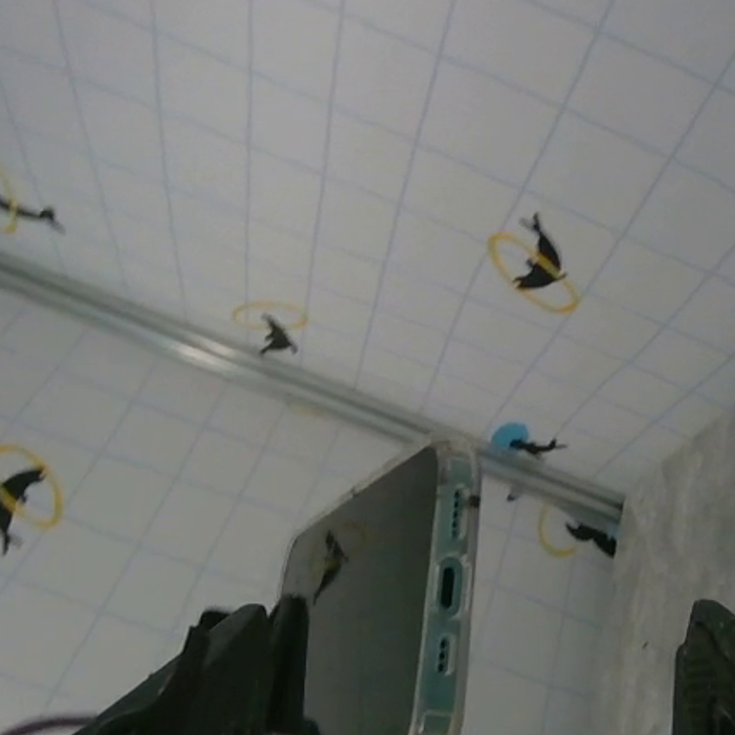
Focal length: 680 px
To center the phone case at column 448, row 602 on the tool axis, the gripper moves 1 centimetre left and 3 centimetres down.
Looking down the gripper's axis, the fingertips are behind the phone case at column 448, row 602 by 4 centimetres.
